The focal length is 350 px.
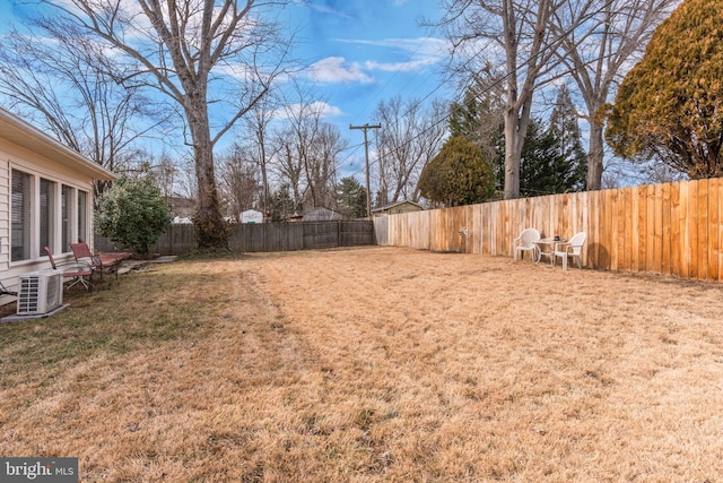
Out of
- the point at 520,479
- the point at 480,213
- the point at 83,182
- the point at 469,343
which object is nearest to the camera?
the point at 520,479

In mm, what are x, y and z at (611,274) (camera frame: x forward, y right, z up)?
(6176, 4407, -577)

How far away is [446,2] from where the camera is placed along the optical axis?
11.2 m

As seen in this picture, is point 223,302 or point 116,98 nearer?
point 223,302

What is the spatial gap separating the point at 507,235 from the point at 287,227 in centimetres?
1082

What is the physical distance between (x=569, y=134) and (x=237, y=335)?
26271 mm

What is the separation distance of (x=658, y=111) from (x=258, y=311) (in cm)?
701

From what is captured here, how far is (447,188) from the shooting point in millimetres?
13203

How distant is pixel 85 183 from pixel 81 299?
486 cm

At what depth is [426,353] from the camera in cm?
294

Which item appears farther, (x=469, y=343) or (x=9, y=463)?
(x=469, y=343)

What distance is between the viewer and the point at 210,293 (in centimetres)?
566

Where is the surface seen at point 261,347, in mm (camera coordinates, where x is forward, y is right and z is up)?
(3133, -893, -949)

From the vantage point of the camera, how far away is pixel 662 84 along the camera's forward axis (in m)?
5.75

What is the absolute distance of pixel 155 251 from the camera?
14961 mm

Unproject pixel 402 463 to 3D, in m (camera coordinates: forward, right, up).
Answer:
(1.61, 0.19, -1.02)

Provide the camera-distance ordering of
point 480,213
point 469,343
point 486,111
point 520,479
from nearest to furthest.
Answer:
point 520,479, point 469,343, point 480,213, point 486,111

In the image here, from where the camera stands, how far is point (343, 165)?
100 feet

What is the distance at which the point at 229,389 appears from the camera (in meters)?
2.32

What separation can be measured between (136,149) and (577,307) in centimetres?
2246

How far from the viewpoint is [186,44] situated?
37.8 feet

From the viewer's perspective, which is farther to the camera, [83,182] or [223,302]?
[83,182]

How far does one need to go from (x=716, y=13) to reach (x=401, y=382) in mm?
7087
